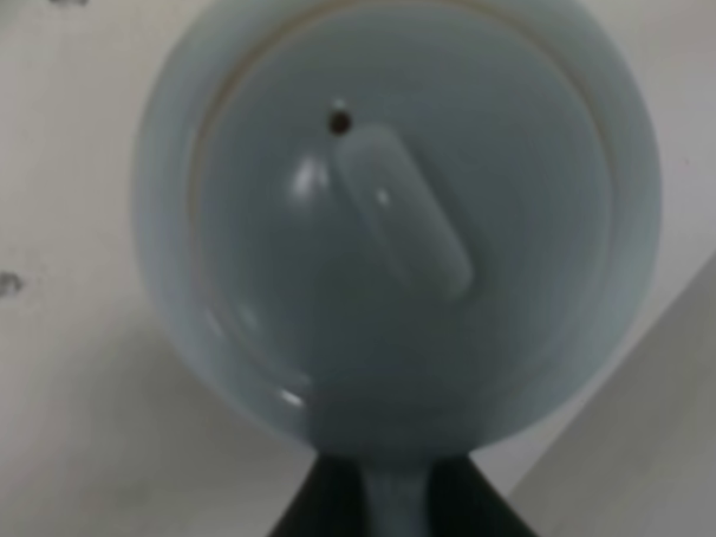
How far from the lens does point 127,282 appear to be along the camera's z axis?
20.5 centimetres

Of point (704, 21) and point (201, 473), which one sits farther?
point (201, 473)

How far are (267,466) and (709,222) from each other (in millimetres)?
194

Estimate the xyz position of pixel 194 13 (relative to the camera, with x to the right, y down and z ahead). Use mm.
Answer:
(-39, -61, 172)

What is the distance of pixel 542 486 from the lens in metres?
0.354

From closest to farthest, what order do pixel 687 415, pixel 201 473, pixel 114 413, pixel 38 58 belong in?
pixel 38 58, pixel 114 413, pixel 201 473, pixel 687 415

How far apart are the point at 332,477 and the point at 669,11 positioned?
194 mm

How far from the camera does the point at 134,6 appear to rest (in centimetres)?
16.6

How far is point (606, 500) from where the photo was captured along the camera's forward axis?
13.63 inches

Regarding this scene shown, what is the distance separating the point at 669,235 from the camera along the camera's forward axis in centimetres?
27.5

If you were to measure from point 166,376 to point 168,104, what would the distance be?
0.092m

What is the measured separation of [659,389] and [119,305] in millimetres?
253

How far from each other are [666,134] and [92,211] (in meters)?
0.185

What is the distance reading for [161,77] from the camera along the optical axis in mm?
177

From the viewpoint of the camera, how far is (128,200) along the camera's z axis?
0.191 metres

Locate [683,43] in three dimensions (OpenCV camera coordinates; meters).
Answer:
(0.106, -0.073, 0.234)

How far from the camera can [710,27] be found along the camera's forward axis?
23.7 centimetres

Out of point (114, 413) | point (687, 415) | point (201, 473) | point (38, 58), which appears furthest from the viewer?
point (687, 415)

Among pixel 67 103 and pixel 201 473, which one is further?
pixel 201 473

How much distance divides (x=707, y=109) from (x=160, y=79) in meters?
0.181

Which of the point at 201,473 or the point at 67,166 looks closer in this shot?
the point at 67,166

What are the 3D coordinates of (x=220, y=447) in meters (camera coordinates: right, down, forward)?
(-0.050, 0.065, 0.259)

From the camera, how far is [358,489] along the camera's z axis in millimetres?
102
